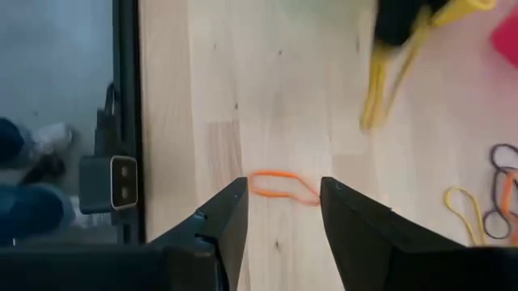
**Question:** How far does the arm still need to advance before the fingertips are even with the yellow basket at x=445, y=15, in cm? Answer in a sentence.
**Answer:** The remaining forward travel before the fingers are even with the yellow basket at x=445, y=15 is 21.5 centimeters.

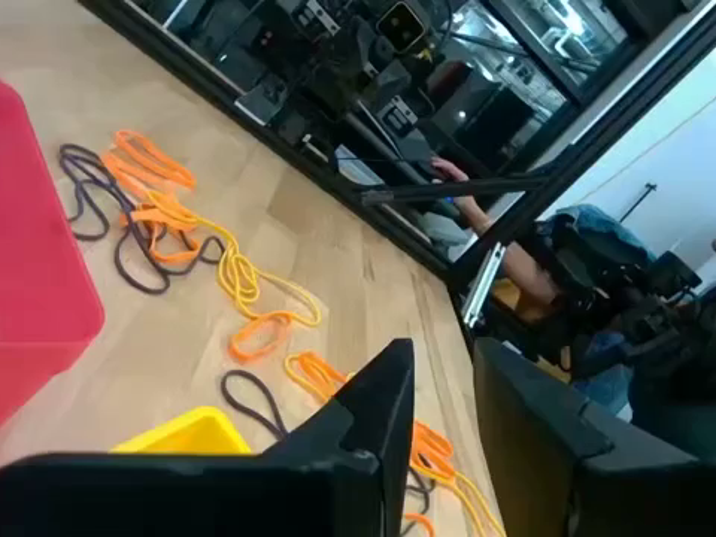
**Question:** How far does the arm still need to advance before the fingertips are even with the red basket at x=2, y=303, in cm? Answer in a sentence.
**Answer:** The remaining forward travel before the fingers are even with the red basket at x=2, y=303 is 11.5 centimeters.

